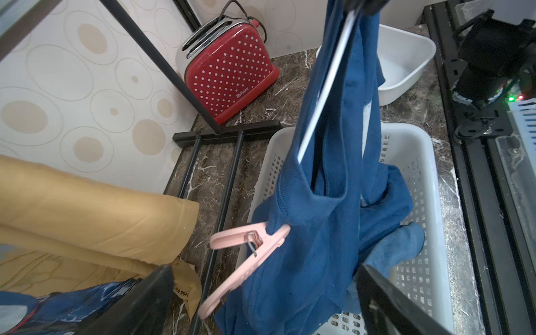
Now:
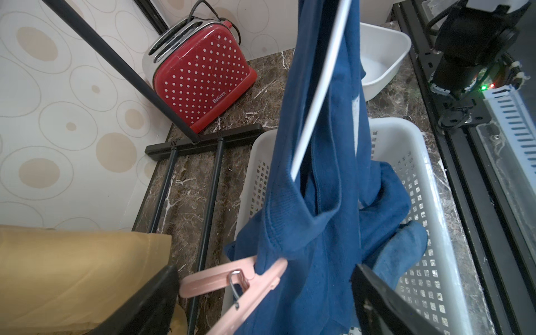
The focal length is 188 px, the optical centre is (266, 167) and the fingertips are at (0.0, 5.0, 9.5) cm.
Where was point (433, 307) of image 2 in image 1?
[422, 300]
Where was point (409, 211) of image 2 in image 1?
[411, 213]
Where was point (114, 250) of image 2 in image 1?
[158, 206]
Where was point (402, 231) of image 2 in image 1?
[400, 229]
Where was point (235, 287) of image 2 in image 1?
[251, 244]
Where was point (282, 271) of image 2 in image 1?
[286, 234]
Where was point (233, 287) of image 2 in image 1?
[250, 243]
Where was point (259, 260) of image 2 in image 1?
[270, 223]
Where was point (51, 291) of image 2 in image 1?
[118, 228]
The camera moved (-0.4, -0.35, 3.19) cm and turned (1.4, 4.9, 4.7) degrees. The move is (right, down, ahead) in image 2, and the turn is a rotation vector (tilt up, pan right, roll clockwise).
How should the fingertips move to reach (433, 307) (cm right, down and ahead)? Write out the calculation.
Same point in image 1: (422, 300)
Lens distortion: small
Corrected for the turn = (422, 300) rotated by (-1.4, -4.9, -4.7) degrees = (409, 286)
Parallax in x = 409 - 433 = -24 px
Pixels from centre = 409 - 266 = 143 px
Depth = (focal length * move right - pixels from centre * move ahead) / parallax = (188 * (-0.4) - 143 * 3.19) / (-24) = (-75.2 - 456.17) / (-24) = -531.37 / (-24) = 22.1 cm
Right of the camera ~ 19.8 cm
Down from the camera ~ 15.5 cm
From the fingertips = (right, down, depth) - fingertips = (19.8, 15.5, 22.1) - (0.0, 5.0, 9.5) = (19.8, 10.5, 12.6) cm
Is that point where the fingertips would close? no
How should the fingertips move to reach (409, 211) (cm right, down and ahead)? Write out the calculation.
Same point in image 1: (411, 213)
Lens distortion: small
Corrected for the turn = (411, 213) rotated by (-1.4, -4.9, -4.7) degrees = (391, 204)
Parallax in x = 391 - 409 = -18 px
Pixels from centre = 391 - 266 = 125 px
Depth = (focal length * move right - pixels from centre * move ahead) / parallax = (188 * (-0.4) - 125 * 3.19) / (-18) = (-75.2 - 398.75) / (-18) = -473.95 / (-18) = 26.3 cm
Right of the camera ~ 20.2 cm
Down from the camera ~ 5.8 cm
From the fingertips = (right, down, depth) - fingertips = (20.2, 5.8, 26.3) - (0.0, 5.0, 9.5) = (20.2, 0.8, 16.8) cm
Is that point where the fingertips would close? no
